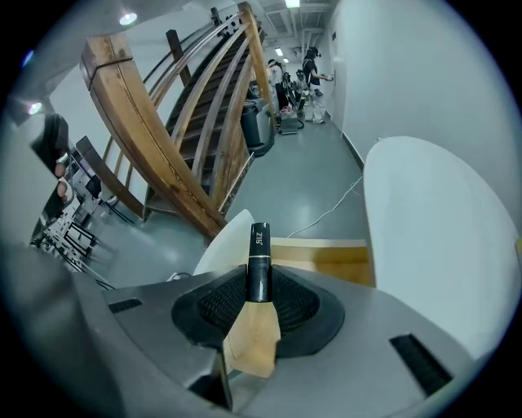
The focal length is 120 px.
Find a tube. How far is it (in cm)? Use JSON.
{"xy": [258, 260], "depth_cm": 10.9}
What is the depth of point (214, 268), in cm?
15.0
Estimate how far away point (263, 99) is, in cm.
135.2
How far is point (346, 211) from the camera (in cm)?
89.2
